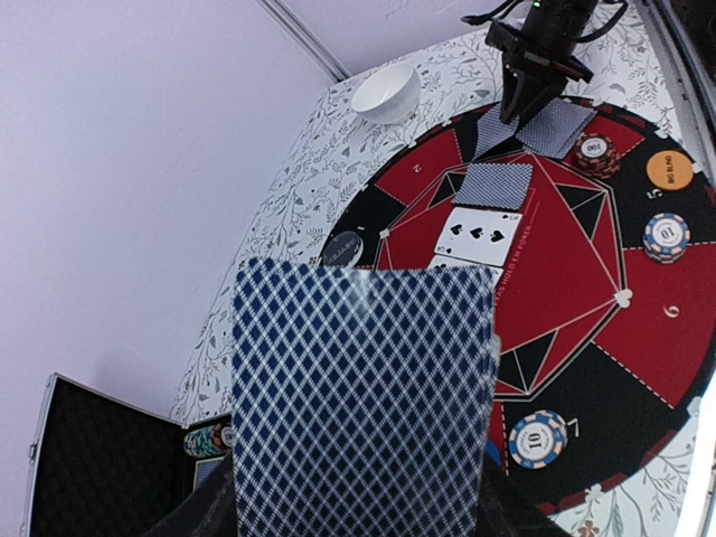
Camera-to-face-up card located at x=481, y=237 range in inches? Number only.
14.7
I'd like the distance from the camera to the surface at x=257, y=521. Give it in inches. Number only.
2.6
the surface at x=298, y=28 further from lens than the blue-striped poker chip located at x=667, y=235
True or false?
True
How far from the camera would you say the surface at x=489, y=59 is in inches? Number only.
20.8
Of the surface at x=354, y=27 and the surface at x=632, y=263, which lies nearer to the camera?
surface at x=632, y=263
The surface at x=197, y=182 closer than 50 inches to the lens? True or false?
True
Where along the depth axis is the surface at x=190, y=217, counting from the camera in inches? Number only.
25.0
